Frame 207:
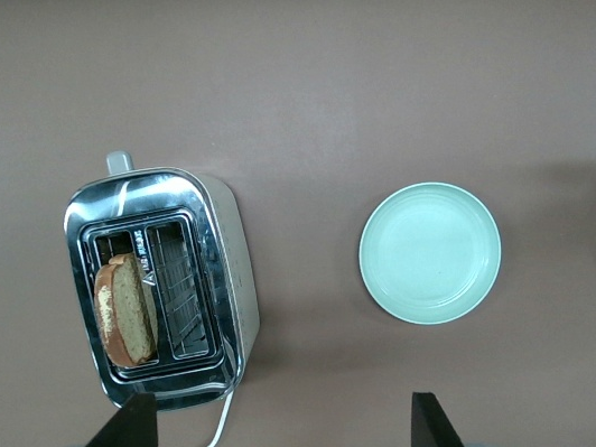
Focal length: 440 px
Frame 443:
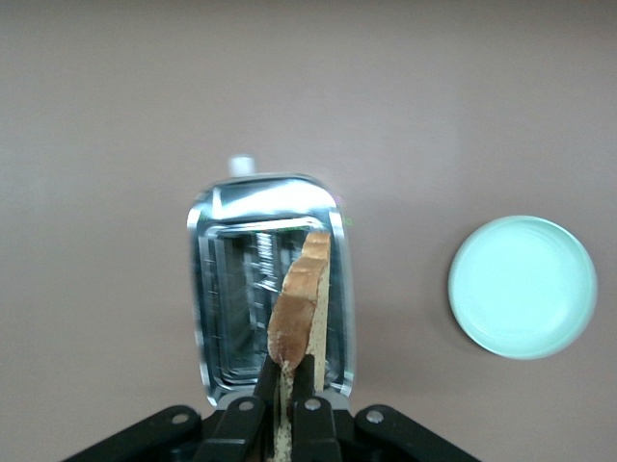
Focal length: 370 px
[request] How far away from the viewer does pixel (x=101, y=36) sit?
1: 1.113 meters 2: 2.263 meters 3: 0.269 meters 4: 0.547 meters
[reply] 4
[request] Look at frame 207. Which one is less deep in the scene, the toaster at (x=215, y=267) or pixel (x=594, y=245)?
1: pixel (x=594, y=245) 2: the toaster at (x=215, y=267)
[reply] 2
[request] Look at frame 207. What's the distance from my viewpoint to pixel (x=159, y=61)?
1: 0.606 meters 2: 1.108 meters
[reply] 1
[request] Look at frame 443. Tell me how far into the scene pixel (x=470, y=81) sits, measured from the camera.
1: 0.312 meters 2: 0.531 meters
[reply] 2
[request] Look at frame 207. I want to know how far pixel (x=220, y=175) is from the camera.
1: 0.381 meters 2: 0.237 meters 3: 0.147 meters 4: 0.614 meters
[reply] 4
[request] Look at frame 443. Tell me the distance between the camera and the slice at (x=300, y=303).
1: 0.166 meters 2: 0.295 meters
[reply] 1
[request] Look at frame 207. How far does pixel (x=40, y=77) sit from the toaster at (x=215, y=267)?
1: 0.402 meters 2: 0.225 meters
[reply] 1
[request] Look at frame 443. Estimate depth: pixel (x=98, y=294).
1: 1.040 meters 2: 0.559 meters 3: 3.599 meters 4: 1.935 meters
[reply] 2
